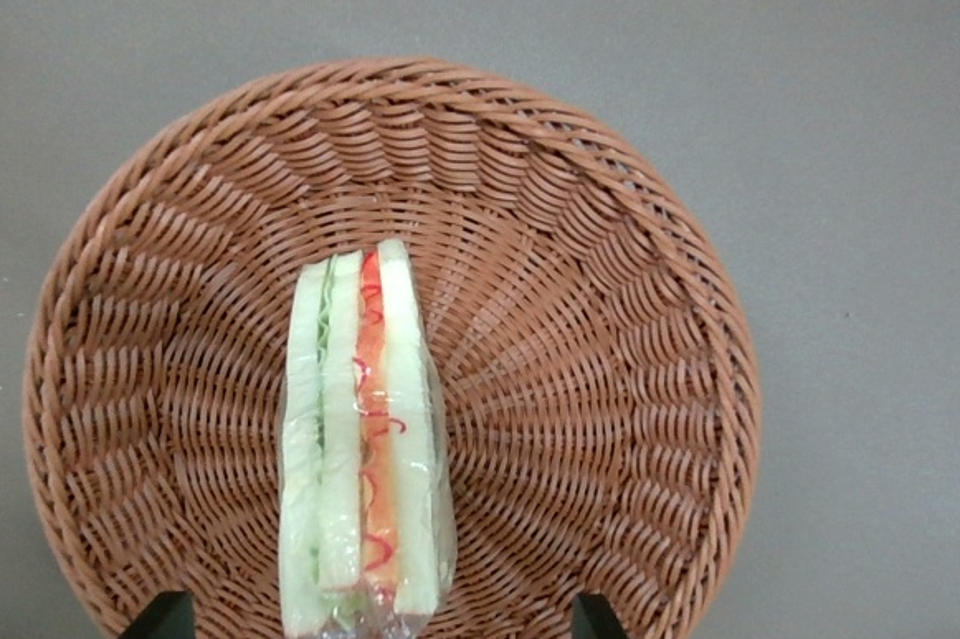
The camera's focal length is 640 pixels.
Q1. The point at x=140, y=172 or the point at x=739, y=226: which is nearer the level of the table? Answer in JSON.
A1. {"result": "point at x=739, y=226"}

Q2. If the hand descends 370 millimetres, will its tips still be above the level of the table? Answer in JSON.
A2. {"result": false}

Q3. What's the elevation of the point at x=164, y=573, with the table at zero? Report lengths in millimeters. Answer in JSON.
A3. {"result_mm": 29}

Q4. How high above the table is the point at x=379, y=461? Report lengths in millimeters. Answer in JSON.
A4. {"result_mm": 105}

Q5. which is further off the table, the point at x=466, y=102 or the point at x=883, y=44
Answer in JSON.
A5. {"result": "point at x=466, y=102"}

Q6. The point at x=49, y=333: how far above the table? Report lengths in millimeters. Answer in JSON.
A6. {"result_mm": 55}

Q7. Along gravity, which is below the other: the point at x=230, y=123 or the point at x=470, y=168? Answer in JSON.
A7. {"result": "point at x=470, y=168"}

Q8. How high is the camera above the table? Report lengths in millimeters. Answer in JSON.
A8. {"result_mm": 299}

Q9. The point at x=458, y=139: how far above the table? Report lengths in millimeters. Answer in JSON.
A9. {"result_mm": 40}

